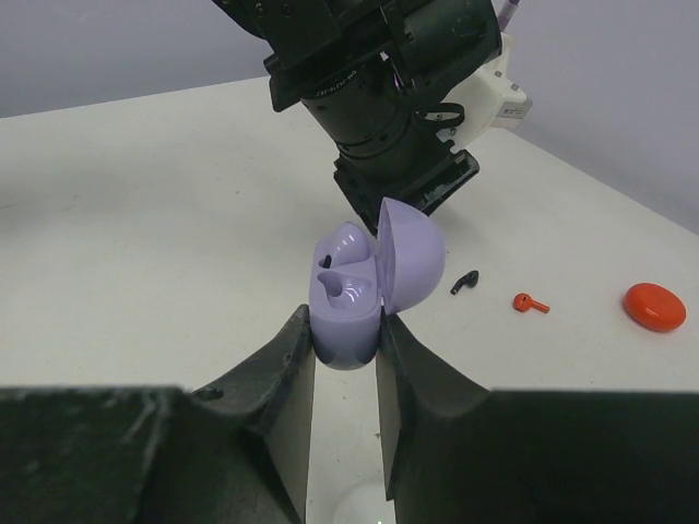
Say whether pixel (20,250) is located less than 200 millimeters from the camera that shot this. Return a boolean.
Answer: False
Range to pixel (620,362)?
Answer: 349 millimeters.
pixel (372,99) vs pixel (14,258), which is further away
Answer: Pixel (14,258).
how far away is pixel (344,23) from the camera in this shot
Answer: 213 millimeters.
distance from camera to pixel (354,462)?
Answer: 272 millimeters.
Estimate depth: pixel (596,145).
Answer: 565 millimeters.
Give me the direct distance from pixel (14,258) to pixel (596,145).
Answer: 672 millimeters.
